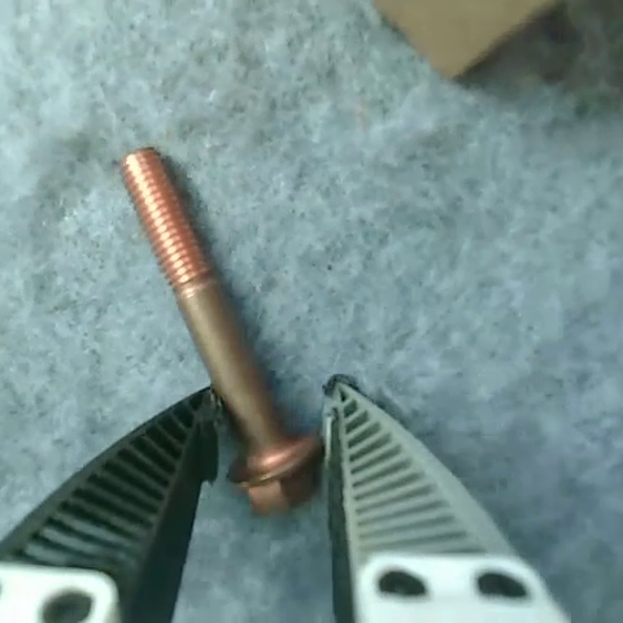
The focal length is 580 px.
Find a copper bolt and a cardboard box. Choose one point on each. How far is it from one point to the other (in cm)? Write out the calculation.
Copper bolt: pixel (277, 473), depth ~ 12.1 cm
Cardboard box: pixel (454, 33), depth ~ 10.8 cm
Offset across the image ~ 9.0 cm
Depth offset = 12.1 - 10.8 = 1.3 cm
Distance = sqrt(offset across the image**2 + depth offset**2) = sqrt(9.0**2 + 1.3**2) = 9.1 cm
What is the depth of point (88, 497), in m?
0.094
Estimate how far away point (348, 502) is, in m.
0.091
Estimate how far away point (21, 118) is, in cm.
12.5
